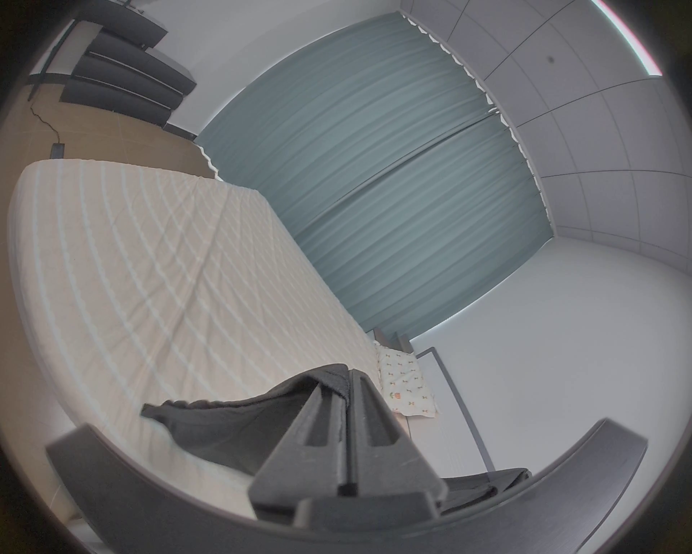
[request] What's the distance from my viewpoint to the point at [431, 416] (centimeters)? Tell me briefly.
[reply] From the lens, the point at [431, 416] is about 103.6 centimeters away.
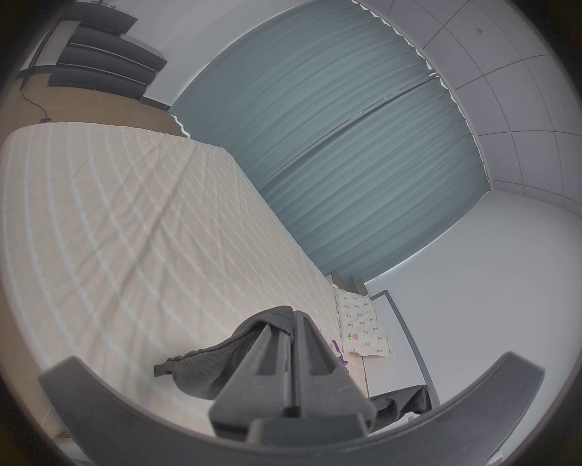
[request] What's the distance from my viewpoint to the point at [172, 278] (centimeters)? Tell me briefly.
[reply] From the lens, the point at [172, 278] is about 35.2 centimeters away.
